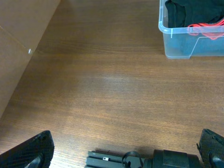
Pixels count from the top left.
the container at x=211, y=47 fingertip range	40.7 centimetres
